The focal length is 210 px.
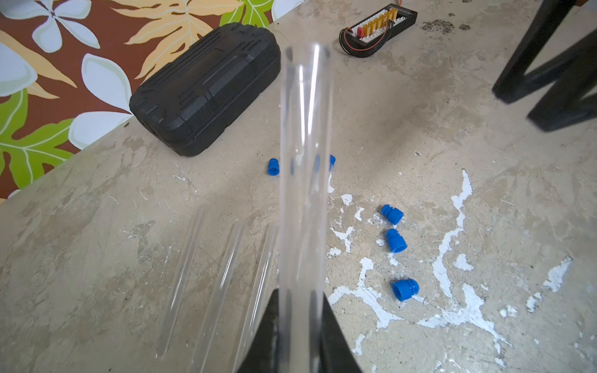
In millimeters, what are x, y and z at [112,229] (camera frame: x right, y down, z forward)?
(-259, 60, 293)

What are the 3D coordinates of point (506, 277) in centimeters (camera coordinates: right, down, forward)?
(19.8, 8.3, 19.8)

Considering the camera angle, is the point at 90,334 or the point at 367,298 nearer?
the point at 367,298

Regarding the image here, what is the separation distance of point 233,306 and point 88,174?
34.2cm

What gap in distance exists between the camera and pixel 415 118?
0.304 m

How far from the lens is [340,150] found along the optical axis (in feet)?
0.976

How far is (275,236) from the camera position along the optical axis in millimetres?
251

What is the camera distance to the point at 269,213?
0.877ft

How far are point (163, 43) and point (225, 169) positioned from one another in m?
0.296

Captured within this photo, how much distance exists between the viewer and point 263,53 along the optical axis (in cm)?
34.4

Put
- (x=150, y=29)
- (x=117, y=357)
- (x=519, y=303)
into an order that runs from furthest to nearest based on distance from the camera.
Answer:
(x=150, y=29)
(x=117, y=357)
(x=519, y=303)

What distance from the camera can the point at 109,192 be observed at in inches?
12.89

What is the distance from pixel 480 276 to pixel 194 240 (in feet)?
1.029

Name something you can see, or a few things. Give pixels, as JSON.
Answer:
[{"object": "clear test tube", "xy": [305, 155]}]

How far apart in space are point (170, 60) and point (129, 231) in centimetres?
33.1

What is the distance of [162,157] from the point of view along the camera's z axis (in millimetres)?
347

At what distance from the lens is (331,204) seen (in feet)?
0.856

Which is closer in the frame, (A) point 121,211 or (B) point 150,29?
(A) point 121,211
